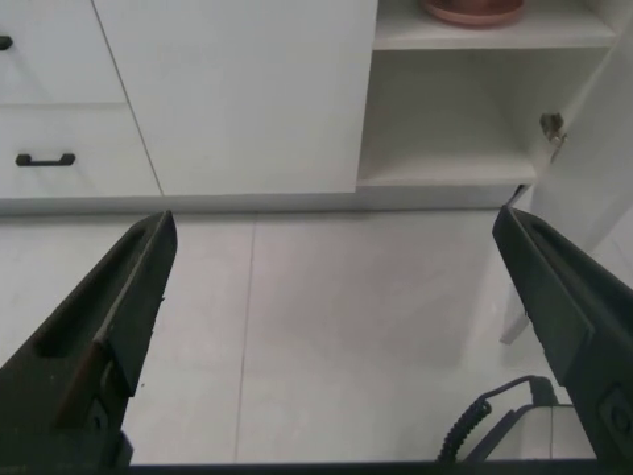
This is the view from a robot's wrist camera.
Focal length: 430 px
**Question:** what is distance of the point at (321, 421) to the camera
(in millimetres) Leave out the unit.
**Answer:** 714

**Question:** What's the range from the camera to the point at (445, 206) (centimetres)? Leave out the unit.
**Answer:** 102.2

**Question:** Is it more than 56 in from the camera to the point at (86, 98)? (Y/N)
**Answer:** N.

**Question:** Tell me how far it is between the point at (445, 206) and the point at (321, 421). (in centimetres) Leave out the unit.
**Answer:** 56.8

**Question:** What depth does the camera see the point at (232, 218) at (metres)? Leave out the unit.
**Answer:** 0.990

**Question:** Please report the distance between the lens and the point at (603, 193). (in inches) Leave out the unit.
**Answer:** 28.9

